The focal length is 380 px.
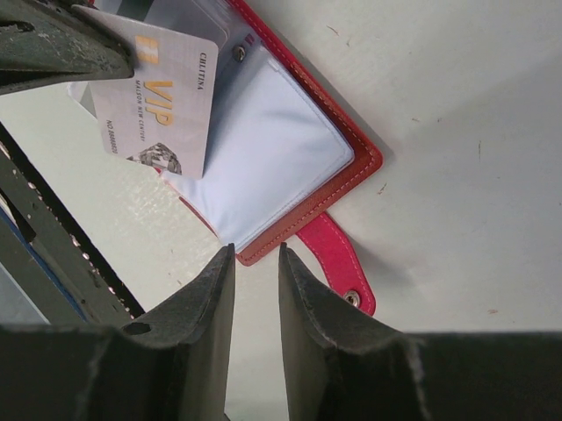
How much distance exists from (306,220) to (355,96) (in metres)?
0.063

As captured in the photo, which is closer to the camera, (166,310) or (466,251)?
(166,310)

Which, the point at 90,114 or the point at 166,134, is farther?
the point at 90,114

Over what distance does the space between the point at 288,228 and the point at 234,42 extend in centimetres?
9.1

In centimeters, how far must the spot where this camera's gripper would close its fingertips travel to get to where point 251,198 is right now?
4.8

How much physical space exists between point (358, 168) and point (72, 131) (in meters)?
0.185

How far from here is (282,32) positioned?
0.161 meters

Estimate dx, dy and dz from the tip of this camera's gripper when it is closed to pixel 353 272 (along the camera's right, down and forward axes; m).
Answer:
(0.045, 0.013, 0.036)

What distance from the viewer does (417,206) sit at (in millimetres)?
171

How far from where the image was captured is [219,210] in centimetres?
20.3

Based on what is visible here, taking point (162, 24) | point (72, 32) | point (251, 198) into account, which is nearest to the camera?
point (72, 32)

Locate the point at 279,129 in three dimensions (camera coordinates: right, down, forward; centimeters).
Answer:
(-0.1, -3.6, 17.0)

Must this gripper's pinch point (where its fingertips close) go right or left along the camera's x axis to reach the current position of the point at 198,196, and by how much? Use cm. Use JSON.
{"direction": "left", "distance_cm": 3.5}

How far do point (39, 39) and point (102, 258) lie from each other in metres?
0.188

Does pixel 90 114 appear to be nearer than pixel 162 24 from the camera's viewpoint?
No

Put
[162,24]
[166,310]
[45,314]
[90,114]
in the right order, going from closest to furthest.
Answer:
1. [166,310]
2. [162,24]
3. [90,114]
4. [45,314]

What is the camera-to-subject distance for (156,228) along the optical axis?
24.4 cm

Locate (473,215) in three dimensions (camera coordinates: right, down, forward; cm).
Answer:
(8.1, 0.2, 16.3)

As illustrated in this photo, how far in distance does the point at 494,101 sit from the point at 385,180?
5.1 centimetres

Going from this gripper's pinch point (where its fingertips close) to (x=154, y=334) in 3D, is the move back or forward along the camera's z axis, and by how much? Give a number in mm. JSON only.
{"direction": "back", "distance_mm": 82}

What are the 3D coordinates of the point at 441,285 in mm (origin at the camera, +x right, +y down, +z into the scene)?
(75, 36, 183)

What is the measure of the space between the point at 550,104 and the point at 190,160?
0.150 metres

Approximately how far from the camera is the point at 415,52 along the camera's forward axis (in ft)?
0.477

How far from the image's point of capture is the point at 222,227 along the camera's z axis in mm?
207

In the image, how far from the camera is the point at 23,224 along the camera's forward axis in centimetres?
30.1

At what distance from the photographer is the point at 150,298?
0.279 metres

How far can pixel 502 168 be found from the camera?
0.151 meters
